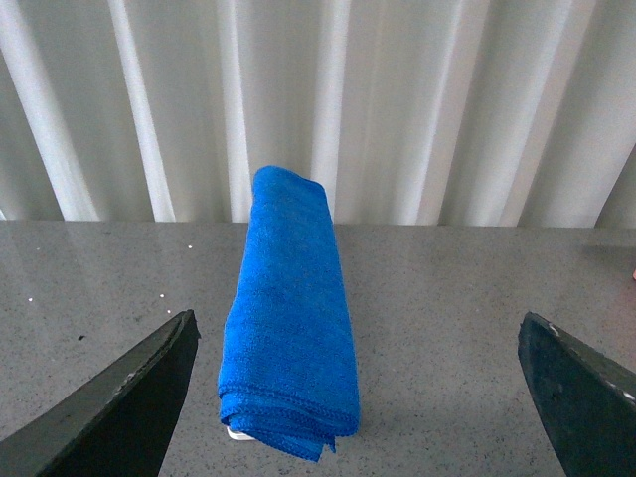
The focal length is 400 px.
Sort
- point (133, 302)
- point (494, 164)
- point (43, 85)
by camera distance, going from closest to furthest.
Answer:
point (133, 302) < point (43, 85) < point (494, 164)

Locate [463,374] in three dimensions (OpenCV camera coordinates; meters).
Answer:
(0.163, 0.145, 0.443)

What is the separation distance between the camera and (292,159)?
70.1cm

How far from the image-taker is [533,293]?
1.907 feet

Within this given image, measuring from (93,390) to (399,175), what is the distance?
27.34 inches

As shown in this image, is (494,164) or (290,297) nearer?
(290,297)

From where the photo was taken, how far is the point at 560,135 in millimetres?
697

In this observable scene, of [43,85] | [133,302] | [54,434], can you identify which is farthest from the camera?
[43,85]

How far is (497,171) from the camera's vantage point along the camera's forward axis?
70.2cm

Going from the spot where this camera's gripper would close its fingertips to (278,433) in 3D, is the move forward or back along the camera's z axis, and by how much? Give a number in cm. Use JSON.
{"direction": "forward", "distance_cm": 15.2}

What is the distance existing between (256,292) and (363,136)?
423 mm

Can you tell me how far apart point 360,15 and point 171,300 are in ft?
1.54

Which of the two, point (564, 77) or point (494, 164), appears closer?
point (564, 77)

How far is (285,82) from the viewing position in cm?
61.6

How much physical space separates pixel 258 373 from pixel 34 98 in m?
0.58

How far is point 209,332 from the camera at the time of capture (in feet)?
1.58

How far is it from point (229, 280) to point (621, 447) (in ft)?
1.76

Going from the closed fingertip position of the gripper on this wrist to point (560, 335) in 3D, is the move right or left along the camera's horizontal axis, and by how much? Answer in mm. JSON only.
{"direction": "right", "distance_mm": 46}

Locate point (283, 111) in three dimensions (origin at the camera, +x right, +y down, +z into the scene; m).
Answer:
(-0.055, -0.215, 0.642)

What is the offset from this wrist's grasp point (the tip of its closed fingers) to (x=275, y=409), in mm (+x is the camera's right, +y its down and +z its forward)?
(-35, 83, 147)

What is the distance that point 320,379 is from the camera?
27.6 centimetres

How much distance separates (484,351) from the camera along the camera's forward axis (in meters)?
0.47

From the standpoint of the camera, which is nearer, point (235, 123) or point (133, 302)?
point (133, 302)

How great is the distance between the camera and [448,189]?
75.5 centimetres

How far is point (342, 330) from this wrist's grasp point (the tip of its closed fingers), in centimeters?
22.5

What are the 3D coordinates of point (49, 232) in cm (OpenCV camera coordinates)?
(-46.3, -2.2, 67.8)

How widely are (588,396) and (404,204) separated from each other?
683mm
